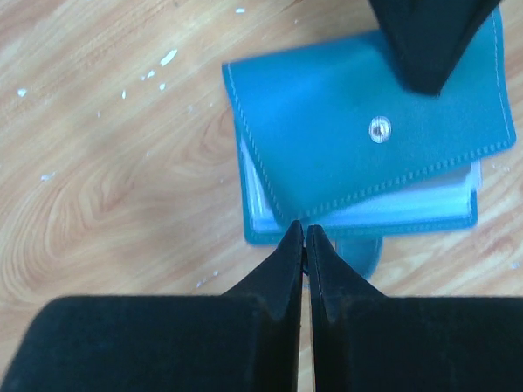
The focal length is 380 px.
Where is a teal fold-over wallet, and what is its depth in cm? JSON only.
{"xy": [361, 151], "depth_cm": 14.8}
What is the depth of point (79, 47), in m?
0.169
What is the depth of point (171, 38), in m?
0.168
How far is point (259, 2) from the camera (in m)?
0.166
